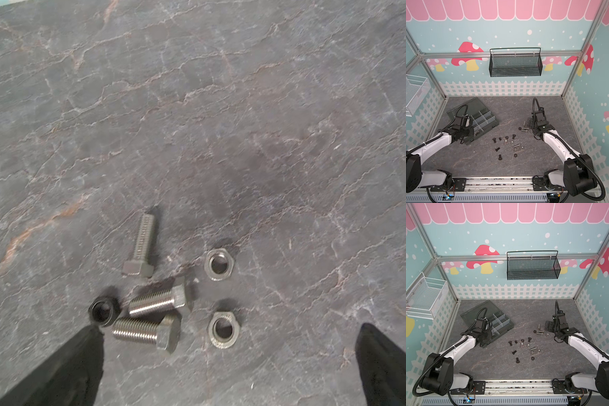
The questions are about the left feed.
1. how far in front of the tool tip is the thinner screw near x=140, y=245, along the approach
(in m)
~0.120m
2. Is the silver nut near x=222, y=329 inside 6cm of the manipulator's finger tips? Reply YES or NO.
NO
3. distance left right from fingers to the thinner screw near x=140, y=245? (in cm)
left 7.3cm
